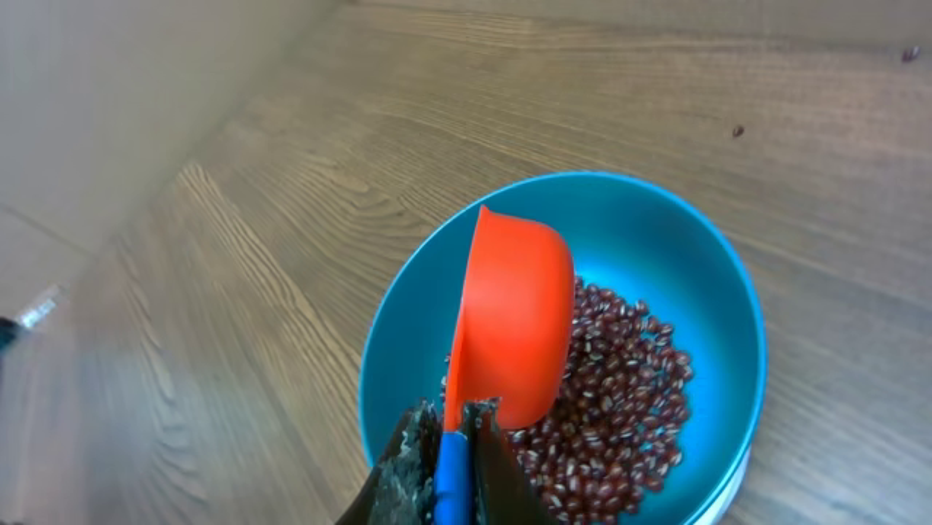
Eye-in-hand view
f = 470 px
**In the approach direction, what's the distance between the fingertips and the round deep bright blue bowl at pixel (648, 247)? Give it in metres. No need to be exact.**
0.13 metres

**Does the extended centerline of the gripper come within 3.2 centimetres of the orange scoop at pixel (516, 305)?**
yes

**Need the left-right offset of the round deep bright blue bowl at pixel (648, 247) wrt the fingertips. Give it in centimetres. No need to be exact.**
right 9 centimetres

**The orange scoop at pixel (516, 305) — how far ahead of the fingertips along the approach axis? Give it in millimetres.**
28 millimetres

